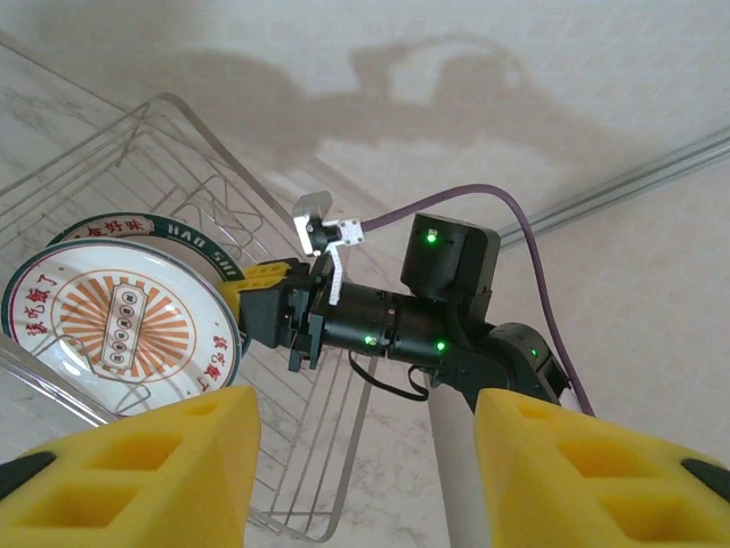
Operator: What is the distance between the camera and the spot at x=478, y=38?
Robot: approx. 50.9 cm
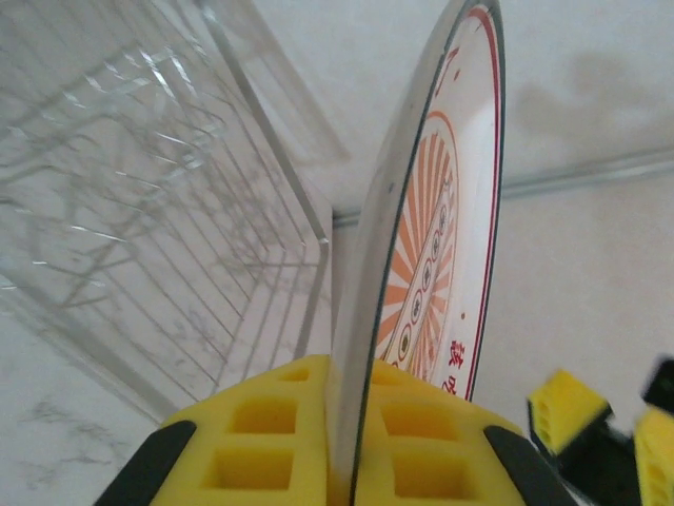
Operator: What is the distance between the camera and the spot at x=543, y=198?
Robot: approx. 81.9 cm
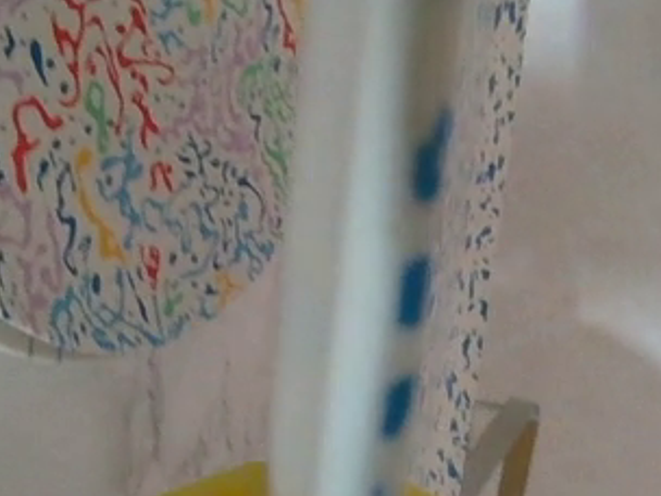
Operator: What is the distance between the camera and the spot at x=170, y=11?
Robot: approx. 25.4 cm
